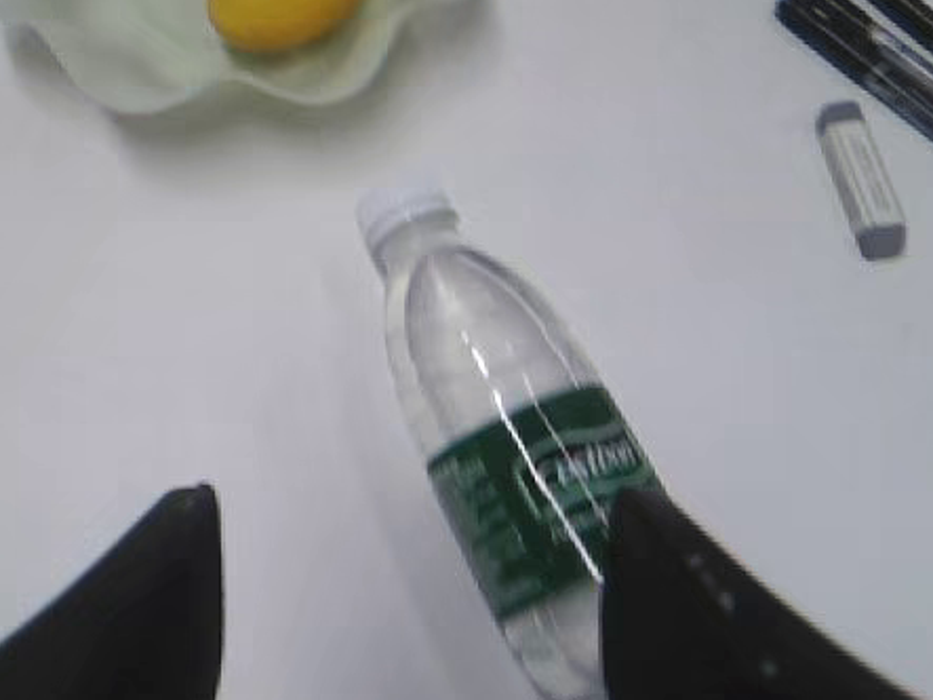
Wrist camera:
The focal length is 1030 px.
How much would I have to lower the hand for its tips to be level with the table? 8.5 inches
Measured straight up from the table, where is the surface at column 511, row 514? 1.8 inches
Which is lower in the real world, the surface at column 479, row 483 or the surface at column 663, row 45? the surface at column 663, row 45
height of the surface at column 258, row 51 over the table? 0.8 inches
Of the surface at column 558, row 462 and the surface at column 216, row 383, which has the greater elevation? the surface at column 558, row 462
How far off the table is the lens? 13.4 inches
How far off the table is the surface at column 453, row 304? 1.8 inches
